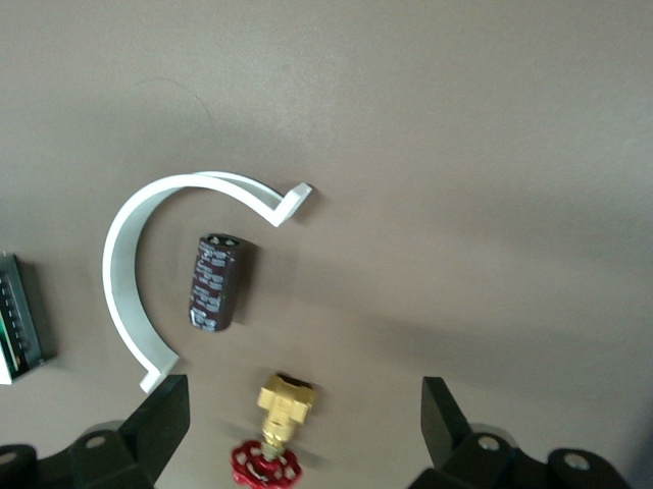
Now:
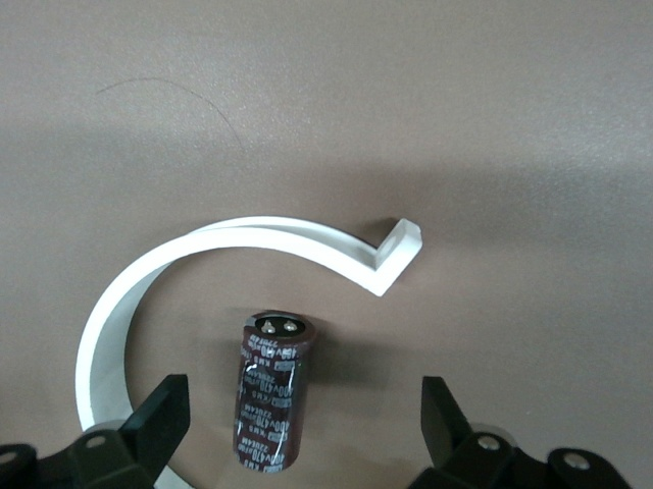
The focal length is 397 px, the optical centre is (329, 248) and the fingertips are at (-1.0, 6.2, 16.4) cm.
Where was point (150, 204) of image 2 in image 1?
[158, 157]
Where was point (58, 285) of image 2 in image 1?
[101, 203]
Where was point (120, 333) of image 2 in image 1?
[133, 237]
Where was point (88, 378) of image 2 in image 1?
[110, 259]
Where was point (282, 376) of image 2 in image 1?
[216, 269]
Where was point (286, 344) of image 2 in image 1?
[220, 250]
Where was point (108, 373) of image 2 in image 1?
[123, 258]
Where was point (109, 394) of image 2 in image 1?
[122, 271]
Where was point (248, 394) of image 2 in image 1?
[197, 279]
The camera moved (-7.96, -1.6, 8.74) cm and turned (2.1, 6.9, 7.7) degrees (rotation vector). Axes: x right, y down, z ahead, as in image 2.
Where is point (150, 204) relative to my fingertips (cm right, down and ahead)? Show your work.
Same point in image 1: (158, 157)
Lens distortion: small
Corrected for the turn = (158, 157) rotated by (-2.1, -6.9, -7.7) degrees = (89, 195)
Parallax in x = 89 - 150 = -61 px
Pixels from centre = 89 - 329 = -240 px
Depth = (focal length × move right - pixels from centre × move ahead) / parallax = (397 × (-7.96) - (-240) × 8.74) / (-61) = (-3160.12 - (-2097.6)) / (-61) = -1062.52 / (-61) = 17.4 cm
Right of the camera = (x - centre x) × depth / focal length = (150 - 329) × 17.4 / 397 = -7.8 cm
Down from the camera = (y - centre y) × depth / focal length = (204 - 248) × 17.4 / 397 = -1.9 cm
Offset = (right, down, depth) - fingertips = (-7.8, -1.9, 17.4) - (-1.0, 6.2, 16.4) = (-6.8, -8.1, 1.0) cm
Is that point where the fingertips would close? no
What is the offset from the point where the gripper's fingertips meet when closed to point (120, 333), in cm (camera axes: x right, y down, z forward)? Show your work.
Same point in image 1: (133, 237)
Lens distortion: small
Corrected for the turn = (133, 237) rotated by (-2.1, -6.9, -7.7) degrees = (71, 283)
Parallax in y = 283 - 333 = -50 px
Pixels from centre = 283 - 248 = 35 px
Depth = (focal length × move down - pixels from centre × move ahead) / parallax = (397 × (-1.6) - 35 × 8.74) / (-50) = (-635.2 - 305.9) / (-50) = -941.1 / (-50) = 18.8 cm
Right of the camera = (x - centre x) × depth / focal length = (120 - 329) × 18.8 / 397 = -9.9 cm
Down from the camera = (y - centre y) × depth / focal length = (333 - 248) × 18.8 / 397 = 4.0 cm
Offset = (right, down, depth) - fingertips = (-9.9, 4.0, 18.8) - (-1.0, 6.2, 16.4) = (-8.9, -2.2, 2.4) cm
Is that point where the fingertips would close? no
